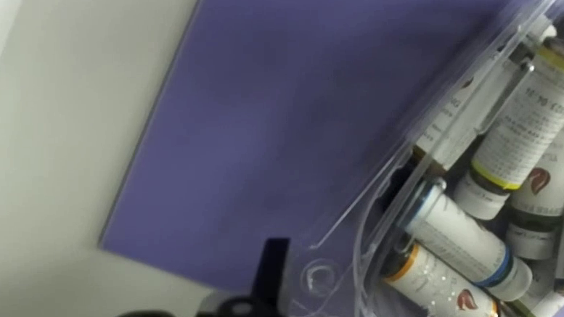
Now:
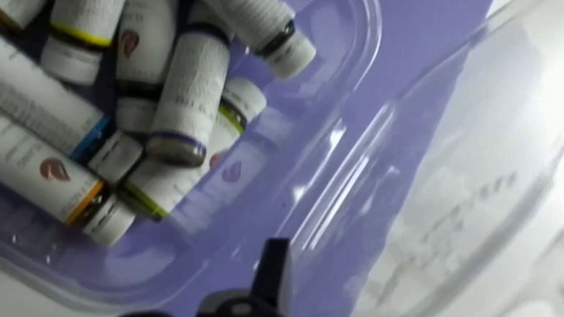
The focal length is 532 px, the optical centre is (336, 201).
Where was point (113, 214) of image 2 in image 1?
out of view
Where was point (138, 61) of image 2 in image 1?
[545, 198]
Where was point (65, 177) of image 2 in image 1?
[474, 306]
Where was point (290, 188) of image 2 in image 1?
out of view
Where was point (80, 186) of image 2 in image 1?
[484, 312]
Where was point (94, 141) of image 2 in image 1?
[500, 274]
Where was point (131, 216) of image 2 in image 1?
out of view
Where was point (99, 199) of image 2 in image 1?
out of view
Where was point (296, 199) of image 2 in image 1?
out of view
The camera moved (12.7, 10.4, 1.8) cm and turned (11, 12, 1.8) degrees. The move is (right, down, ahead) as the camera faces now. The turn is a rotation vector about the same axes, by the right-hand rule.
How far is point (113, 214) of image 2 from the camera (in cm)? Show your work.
In image 1: out of view, so can't triangulate
Depth by eye ≈ 23.1 cm
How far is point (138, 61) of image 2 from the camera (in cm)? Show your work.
In image 1: (545, 198)
Lens distortion: small
With the camera's turn undone = (545, 198) rotated by (-11, -12, -1.8) degrees = (428, 294)
Parallax in x = 428 − 138 = 290 px
Pixels from centre = 428 − 336 = 92 px
Depth = (focal length × move right − pixels from centre × move ahead) / parallax = (532 × 12.7 − 92 × 1.8) / 290 = (6756.4 − 165.6) / 290 = 6590.8 / 290 = 22.7 cm
